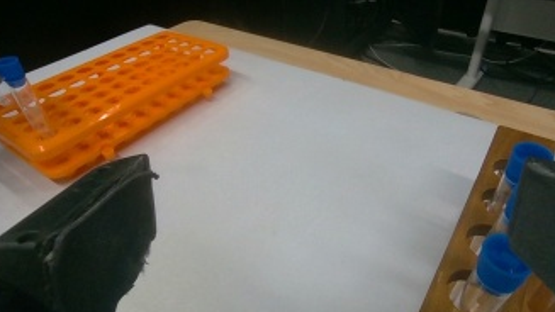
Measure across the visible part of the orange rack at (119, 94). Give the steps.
Real span ~ 23.3 cm
Opposite edges: (10, 148), (224, 58)
Apparent span = sqrt((224 - 10)**2 + (148 - 58)**2) = 232 px
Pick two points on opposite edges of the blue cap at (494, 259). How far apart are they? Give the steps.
Real span ~ 1.8 cm
Opposite edges: (483, 244), (514, 289)
Apparent span = sqrt((514 - 483)**2 + (289 - 244)**2) = 55 px
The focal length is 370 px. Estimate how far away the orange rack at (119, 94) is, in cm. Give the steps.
Depth = focal length * real span / apparent span = 370 * 23.3 / 232 = 37.2 cm
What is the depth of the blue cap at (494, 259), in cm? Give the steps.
Depth = focal length * real span / apparent span = 370 * 1.8 / 55 = 12.1 cm
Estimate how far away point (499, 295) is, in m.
0.131
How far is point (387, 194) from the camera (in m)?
0.317
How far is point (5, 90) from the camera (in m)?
0.307
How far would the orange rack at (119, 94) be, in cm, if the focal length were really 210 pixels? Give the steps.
Depth = focal length * real span / apparent span = 210 * 23.3 / 232 = 21.1 cm
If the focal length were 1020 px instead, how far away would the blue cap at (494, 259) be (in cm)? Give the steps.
Depth = focal length * real span / apparent span = 1020 * 1.8 / 55 = 33.4 cm
